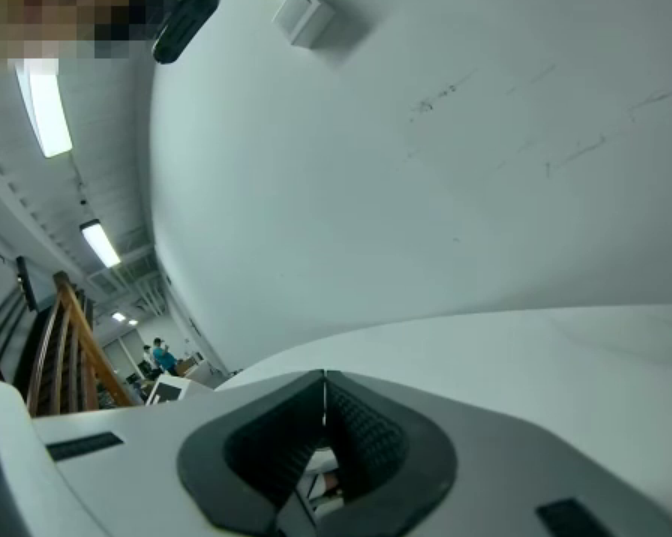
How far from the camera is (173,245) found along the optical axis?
166.3cm

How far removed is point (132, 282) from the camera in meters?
3.190

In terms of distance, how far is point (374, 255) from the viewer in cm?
43.8

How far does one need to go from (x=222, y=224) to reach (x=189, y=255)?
0.813 meters

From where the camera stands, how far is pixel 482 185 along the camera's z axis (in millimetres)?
268

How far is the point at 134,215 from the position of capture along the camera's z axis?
2202 millimetres

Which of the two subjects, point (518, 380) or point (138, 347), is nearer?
point (518, 380)

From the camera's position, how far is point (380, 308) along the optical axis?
48.8 centimetres

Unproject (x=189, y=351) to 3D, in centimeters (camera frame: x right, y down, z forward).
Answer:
(-370.1, 214.3, 500.6)

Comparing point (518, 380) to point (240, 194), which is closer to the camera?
point (518, 380)

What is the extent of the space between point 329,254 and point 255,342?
3.139 feet

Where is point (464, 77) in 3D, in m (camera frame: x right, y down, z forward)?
(0.165, -0.241, 0.215)

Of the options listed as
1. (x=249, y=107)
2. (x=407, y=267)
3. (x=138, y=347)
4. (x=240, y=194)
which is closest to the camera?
(x=407, y=267)

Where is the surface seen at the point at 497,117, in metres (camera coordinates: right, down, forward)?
(0.202, -0.185, 0.217)

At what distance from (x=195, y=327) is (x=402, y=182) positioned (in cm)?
365.0

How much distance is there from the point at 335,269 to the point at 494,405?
1.315 ft

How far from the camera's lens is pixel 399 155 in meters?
0.320

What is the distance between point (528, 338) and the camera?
0.229m

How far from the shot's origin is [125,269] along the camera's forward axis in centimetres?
285.4

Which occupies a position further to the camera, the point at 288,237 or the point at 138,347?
the point at 138,347

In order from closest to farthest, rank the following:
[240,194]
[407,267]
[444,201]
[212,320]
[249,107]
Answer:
[444,201]
[407,267]
[249,107]
[240,194]
[212,320]

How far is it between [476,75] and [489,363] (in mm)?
359

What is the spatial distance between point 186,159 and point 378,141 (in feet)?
2.908
